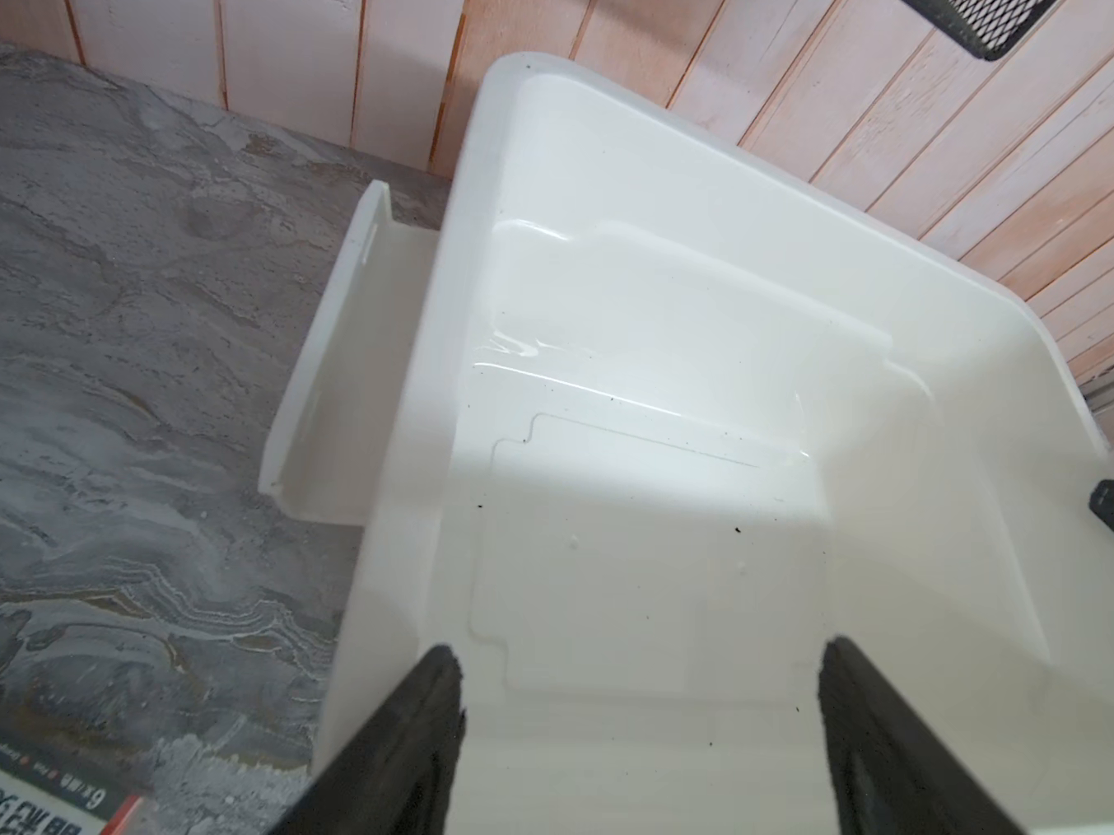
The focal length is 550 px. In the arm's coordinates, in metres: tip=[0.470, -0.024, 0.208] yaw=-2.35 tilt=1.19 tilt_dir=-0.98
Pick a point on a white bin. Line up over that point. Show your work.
White bin: pixel (745, 435)
Where the gripper would land: (427, 771)
Error right in the image: about 0.180 m
Error up in the image: about 0.189 m
Image right, in the arm's axes = (cos(yaw), sin(yaw)) = (cos(-2.35), sin(-2.35)) = (-0.703, -0.711)
Image up, in the arm's axes = (-sin(yaw), cos(yaw)) = (0.711, -0.703)
Move = error right * image right + error up * image up = 0.180 * (-0.703, -0.711) + 0.189 * (0.711, -0.703) = (0.008, -0.261) m
New position = tip + move = (0.470, -0.024) + (0.008, -0.261) = (0.478, -0.285) m
Distance to move = sqrt(0.008^2 + (-0.261)^2) = 0.261 m
Already lined up (within 0.02 m)? 0.261 >= 0.02, so no
